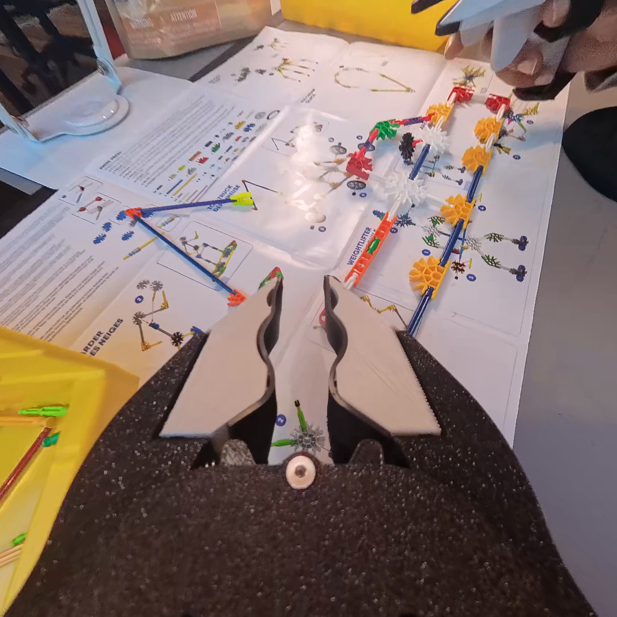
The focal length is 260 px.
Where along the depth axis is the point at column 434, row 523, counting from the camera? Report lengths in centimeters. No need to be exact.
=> 5 centimeters
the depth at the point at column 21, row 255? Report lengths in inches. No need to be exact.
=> 9 inches
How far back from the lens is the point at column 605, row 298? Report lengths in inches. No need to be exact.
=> 7 inches
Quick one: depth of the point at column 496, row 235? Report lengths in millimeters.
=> 217 millimeters
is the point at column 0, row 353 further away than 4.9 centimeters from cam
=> Yes
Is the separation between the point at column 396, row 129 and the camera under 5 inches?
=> No
